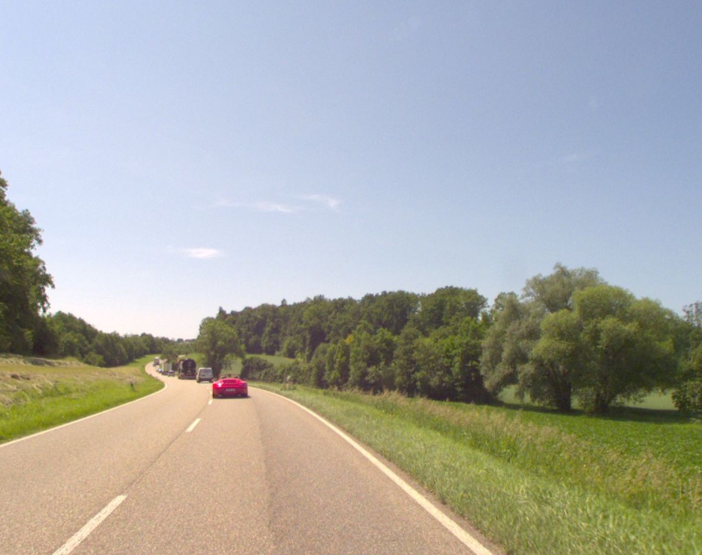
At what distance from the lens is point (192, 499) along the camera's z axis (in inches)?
270

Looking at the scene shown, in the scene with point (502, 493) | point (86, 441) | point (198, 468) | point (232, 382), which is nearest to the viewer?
point (502, 493)

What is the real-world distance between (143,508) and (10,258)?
152 ft

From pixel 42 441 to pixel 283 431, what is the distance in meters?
5.46

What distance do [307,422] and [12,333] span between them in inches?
2630

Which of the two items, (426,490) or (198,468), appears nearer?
(426,490)

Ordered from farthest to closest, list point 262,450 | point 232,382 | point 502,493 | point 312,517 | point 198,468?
point 232,382 → point 262,450 → point 198,468 → point 502,493 → point 312,517

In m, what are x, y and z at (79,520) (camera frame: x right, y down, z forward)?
(-2.76, 2.40, 5.80)

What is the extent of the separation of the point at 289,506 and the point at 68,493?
289 centimetres

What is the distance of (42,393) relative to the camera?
2508 cm

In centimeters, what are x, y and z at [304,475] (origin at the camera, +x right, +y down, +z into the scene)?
(-71, 271, 853)

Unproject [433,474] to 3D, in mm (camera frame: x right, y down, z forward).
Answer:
(954, 2421, 7832)

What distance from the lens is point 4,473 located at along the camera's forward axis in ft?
28.2

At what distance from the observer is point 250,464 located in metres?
9.46

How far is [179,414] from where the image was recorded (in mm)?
19965

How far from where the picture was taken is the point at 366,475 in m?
8.67

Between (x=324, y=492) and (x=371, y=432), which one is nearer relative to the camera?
(x=324, y=492)

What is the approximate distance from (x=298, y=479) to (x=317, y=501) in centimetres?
147

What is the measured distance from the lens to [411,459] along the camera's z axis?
29.9ft

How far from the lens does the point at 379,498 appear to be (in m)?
7.03

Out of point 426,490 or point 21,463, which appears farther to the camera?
point 21,463

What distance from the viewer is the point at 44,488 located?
7.43m

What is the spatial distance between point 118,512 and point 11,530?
1059 millimetres
